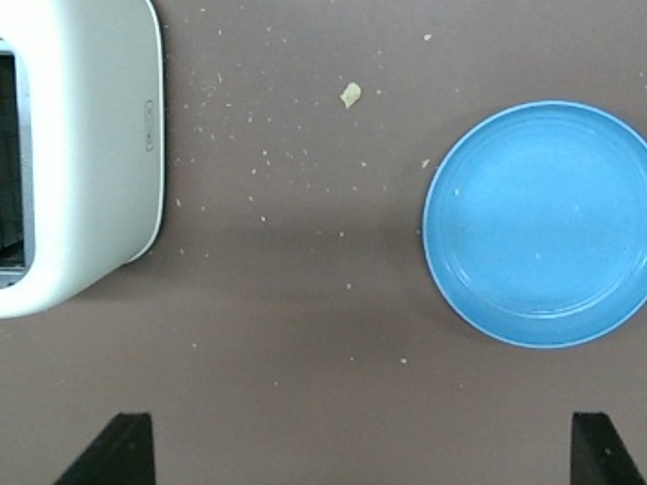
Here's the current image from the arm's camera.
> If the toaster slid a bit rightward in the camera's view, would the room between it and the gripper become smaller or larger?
smaller
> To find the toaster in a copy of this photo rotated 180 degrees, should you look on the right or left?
right
